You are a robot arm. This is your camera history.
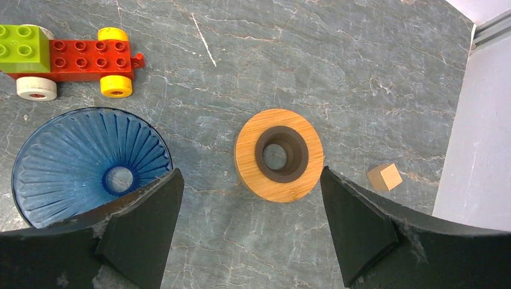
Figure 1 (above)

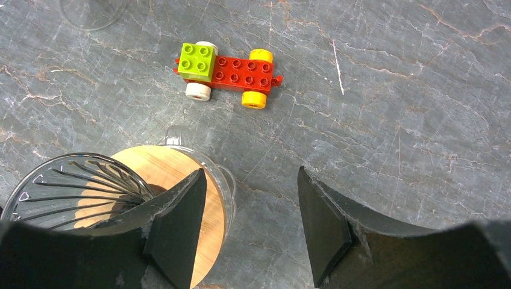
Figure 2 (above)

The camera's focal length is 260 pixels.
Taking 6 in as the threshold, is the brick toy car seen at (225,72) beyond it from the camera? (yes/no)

Yes

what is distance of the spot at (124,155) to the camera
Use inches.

7.9

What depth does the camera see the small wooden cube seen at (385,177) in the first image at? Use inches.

12.2

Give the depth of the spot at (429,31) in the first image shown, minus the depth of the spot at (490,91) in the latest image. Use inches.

4.3

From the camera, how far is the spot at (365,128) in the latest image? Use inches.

11.9

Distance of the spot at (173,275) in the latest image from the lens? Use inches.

3.5

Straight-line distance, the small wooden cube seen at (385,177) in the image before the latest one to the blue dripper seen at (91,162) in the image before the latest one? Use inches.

12.2

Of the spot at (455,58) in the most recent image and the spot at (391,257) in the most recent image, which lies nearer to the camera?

spot at (391,257) in the most recent image

